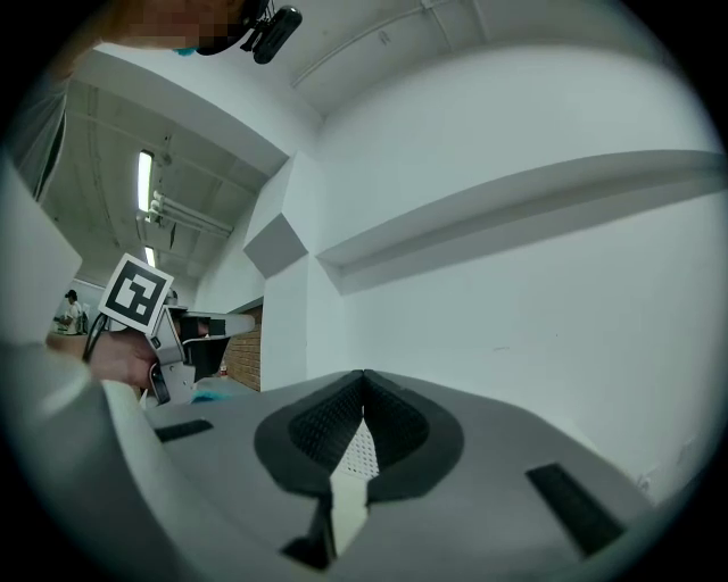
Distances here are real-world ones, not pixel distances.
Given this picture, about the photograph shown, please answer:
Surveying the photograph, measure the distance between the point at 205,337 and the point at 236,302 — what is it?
4.793ft

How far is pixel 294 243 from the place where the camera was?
68.5 cm

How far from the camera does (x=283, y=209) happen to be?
62.2 centimetres

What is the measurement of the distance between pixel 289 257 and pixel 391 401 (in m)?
0.771

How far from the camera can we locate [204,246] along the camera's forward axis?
110.26 inches

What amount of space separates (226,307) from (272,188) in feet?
4.287

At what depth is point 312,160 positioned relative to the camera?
2.835 feet

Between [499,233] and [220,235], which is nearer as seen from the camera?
[499,233]

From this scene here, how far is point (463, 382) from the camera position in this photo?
17.25 inches

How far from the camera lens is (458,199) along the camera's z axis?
43.8 cm

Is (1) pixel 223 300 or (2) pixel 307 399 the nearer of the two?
(2) pixel 307 399

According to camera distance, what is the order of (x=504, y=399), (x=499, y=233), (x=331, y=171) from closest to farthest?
1. (x=504, y=399)
2. (x=499, y=233)
3. (x=331, y=171)

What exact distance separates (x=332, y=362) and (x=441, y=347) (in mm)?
405

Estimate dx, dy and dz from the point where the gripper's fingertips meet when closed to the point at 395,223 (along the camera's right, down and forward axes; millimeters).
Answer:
(114, -271, 438)

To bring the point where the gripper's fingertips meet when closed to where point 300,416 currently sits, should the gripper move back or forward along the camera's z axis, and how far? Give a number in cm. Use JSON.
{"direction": "back", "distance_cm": 4.9}

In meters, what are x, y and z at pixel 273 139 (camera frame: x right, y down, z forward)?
(-0.505, -0.848, 0.724)

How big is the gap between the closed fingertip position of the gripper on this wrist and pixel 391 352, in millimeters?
525

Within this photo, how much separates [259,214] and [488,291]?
3.498 feet

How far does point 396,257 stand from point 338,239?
23.7 cm

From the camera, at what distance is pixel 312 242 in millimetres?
712

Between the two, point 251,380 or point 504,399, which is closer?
point 504,399

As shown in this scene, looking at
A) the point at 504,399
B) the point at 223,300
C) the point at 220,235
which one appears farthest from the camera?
the point at 220,235

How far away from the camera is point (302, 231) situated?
2.228 feet

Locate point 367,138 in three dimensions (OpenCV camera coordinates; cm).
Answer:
(2.6, -77.6, 71.7)

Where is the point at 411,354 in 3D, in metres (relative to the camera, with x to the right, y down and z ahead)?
(0.163, 0.221, 0.551)

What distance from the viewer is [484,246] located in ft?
1.608

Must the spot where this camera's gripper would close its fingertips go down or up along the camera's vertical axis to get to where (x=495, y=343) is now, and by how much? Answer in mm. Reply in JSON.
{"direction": "down", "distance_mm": 107}
